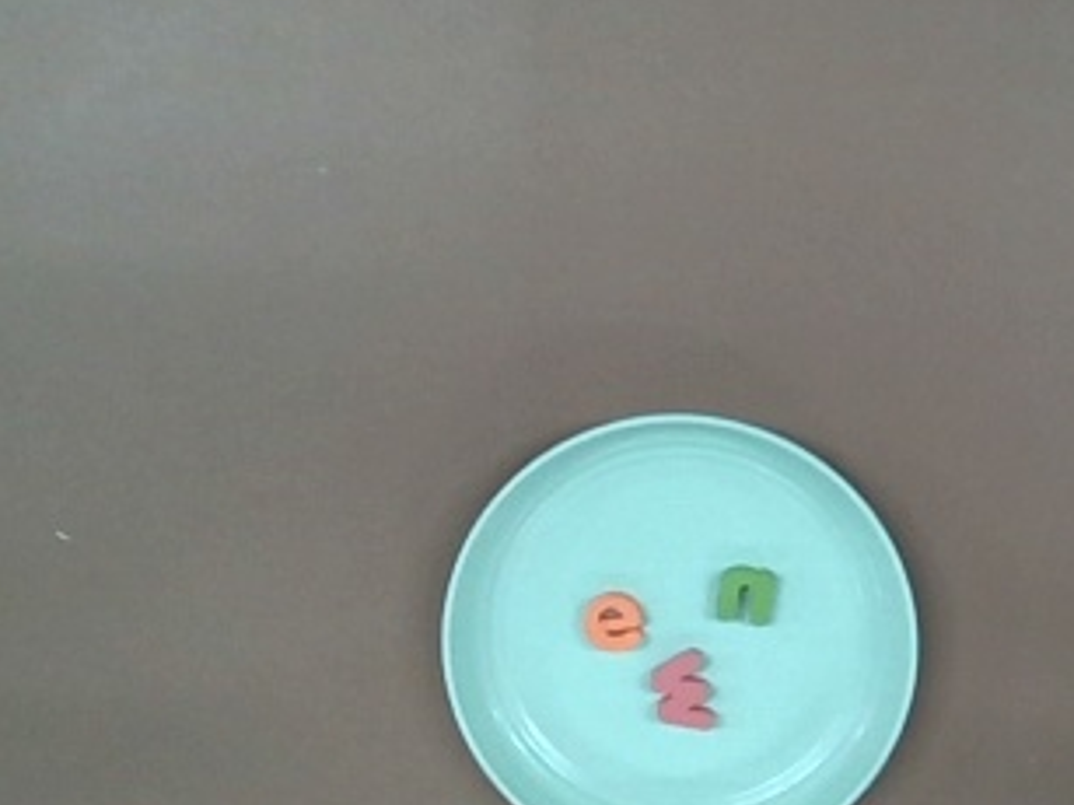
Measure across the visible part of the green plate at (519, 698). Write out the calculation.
Physical span ≈ 19.8 cm
Edges: (442, 644), (918, 644)
Span in the image = 918 - 442 = 476 px
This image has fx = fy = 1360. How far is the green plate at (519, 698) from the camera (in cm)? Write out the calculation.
Depth = focal length × physical span / span in the image = 1360 × 19.8 / 476 = 56.6 cm
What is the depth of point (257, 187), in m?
0.560
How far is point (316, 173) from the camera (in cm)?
55.8
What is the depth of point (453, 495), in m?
0.580
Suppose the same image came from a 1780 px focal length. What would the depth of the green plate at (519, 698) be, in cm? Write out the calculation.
Depth = focal length × physical span / span in the image = 1780 × 19.8 / 476 = 74.0 cm
